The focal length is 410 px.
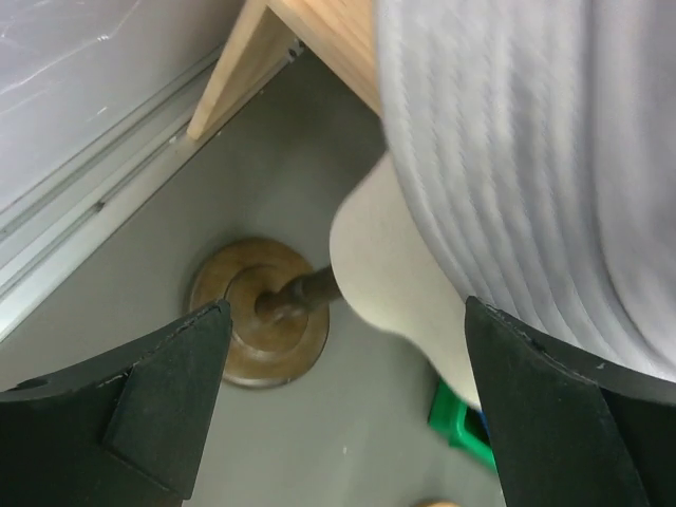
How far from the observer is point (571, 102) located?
101mm

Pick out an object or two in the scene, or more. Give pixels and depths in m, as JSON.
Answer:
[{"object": "grey bucket hat", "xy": [528, 158], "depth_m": 0.111}]

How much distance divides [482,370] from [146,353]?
96 mm

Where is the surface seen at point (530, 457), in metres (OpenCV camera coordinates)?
(0.043, 0.047, 0.095)

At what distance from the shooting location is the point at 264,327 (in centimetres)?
40.2

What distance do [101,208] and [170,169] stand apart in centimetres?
7.8

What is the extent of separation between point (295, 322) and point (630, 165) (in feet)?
1.177

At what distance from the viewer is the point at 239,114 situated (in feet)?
1.612

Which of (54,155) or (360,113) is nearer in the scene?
(54,155)

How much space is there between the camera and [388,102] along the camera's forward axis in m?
0.116

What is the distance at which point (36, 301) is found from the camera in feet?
1.075

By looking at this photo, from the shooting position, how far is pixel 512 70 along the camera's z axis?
105 millimetres

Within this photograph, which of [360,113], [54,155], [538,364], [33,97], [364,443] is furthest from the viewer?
[360,113]

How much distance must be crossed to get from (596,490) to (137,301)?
0.373 m

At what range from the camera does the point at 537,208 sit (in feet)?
0.381

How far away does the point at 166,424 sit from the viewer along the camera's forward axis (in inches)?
3.81

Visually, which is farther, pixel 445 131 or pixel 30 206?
pixel 30 206

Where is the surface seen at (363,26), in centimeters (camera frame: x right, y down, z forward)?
(1.7, -19.1, 34.4)
